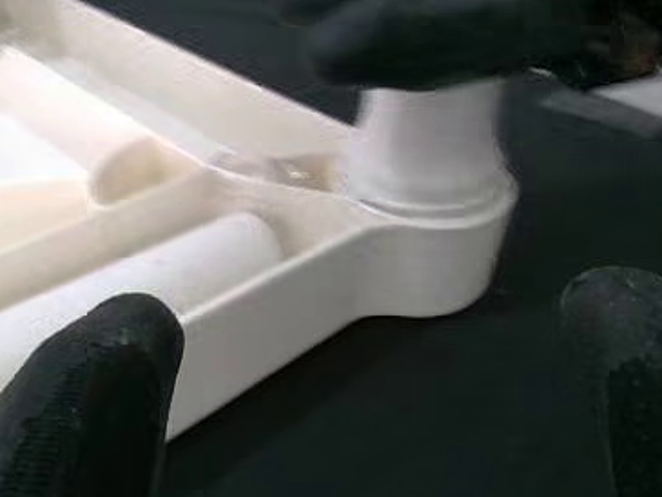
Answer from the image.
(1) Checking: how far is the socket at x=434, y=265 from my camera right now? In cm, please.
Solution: 23.9 cm
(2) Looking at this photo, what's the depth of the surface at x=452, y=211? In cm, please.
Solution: 23.2 cm
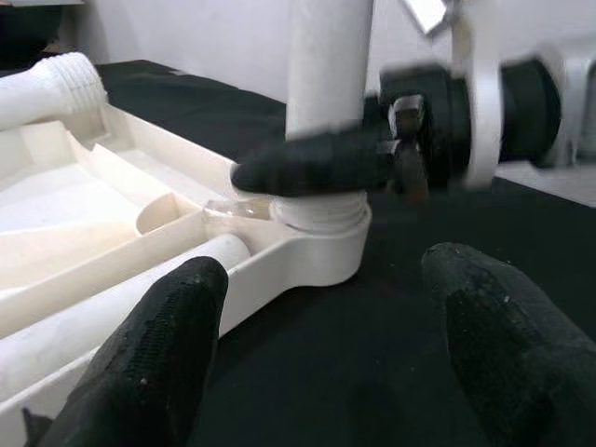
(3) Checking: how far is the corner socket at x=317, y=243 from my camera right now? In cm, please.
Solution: 22.1 cm
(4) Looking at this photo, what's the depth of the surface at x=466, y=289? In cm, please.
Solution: 7.7 cm
